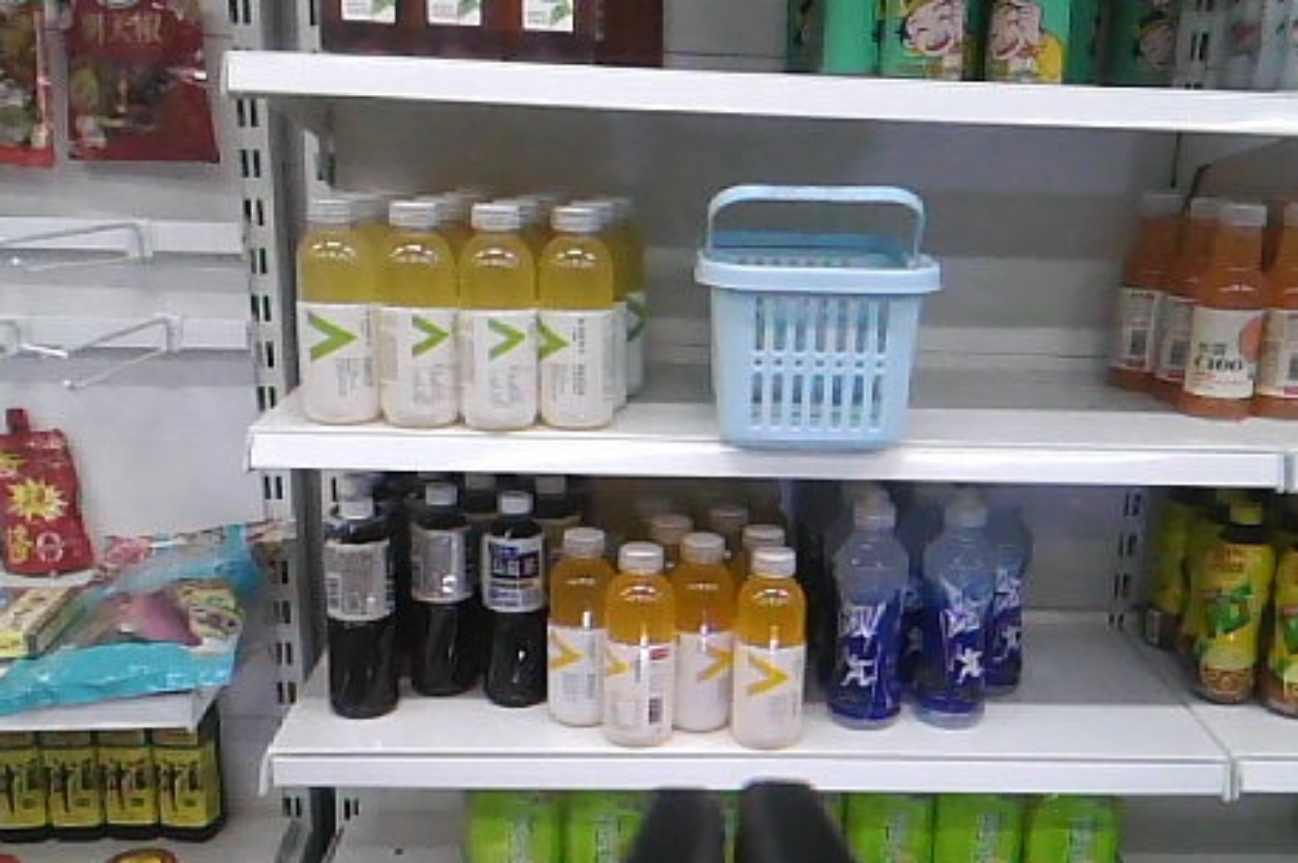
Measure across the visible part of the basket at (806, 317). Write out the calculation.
Real span ≈ 16.5 cm
Edges: (712, 317), (918, 317)
Span in the image = 918 − 712 = 206 px
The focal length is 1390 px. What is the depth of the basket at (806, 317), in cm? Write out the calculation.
Depth = focal length × real span / span in the image = 1390 × 16.5 / 206 = 111.3 cm
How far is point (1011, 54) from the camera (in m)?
1.128
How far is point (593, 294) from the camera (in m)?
1.153
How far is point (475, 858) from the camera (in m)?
1.438
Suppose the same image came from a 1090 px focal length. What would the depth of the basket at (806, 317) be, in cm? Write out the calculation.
Depth = focal length × real span / span in the image = 1090 × 16.5 / 206 = 87.3 cm
